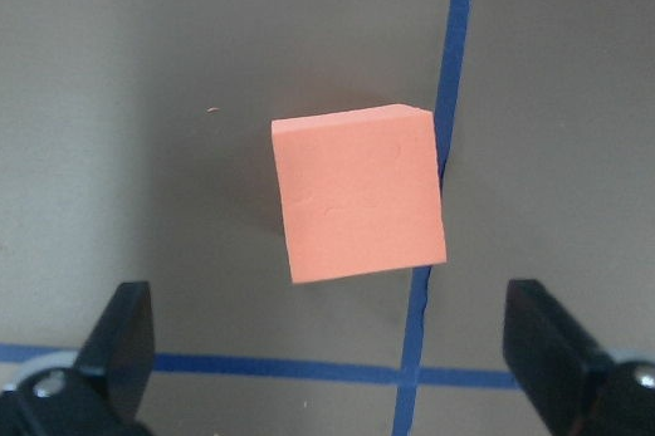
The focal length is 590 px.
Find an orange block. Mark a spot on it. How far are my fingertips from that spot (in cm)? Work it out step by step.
Where the fingertips would meet: pixel (326, 298), depth ≈ 15.9 cm
Orange block: pixel (356, 170), depth ≈ 23.5 cm
Forward = object depth - fingertip depth = 23.5 - 15.9 = 7.6 cm
Right of the fingertips ≈ 1.7 cm
Down from the fingertips ≈ -3.3 cm
Distance = sqrt(forward^2 + right^2 + down^2) = sqrt(7.6^2 + 1.7^2 + (-3.3)^2) = 8.5 cm
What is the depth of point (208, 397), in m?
0.311
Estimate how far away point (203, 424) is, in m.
0.313
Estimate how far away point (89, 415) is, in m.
0.091
